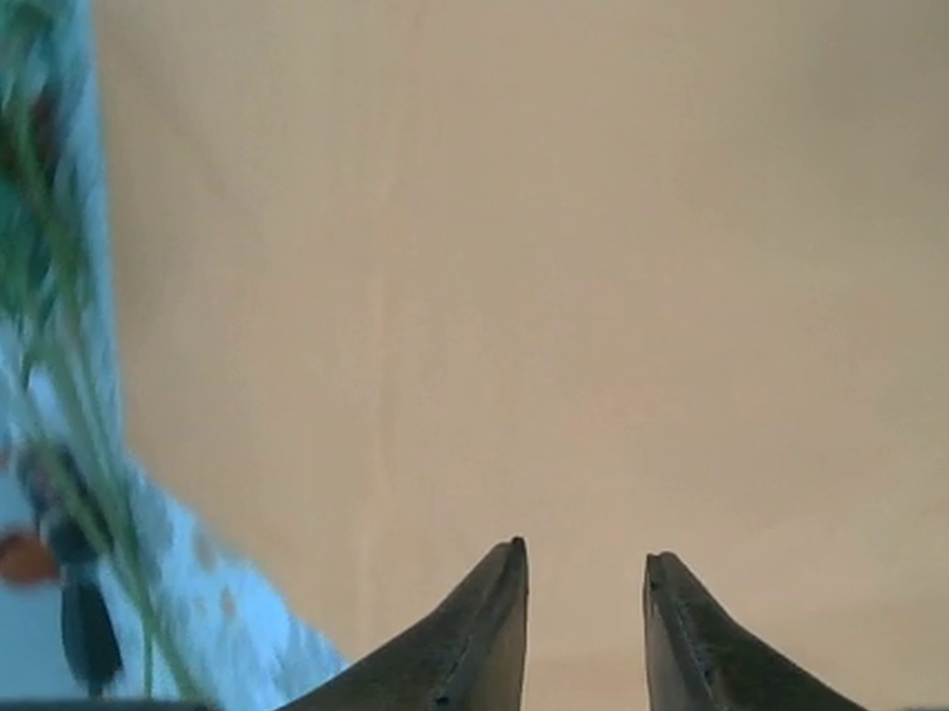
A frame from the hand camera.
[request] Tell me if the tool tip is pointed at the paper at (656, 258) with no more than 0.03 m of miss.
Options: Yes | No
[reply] No
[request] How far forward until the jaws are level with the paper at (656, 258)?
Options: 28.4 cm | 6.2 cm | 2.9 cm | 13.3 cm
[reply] 13.3 cm
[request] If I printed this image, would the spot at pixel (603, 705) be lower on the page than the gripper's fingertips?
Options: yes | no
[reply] yes
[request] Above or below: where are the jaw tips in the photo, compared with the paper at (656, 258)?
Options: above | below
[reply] below
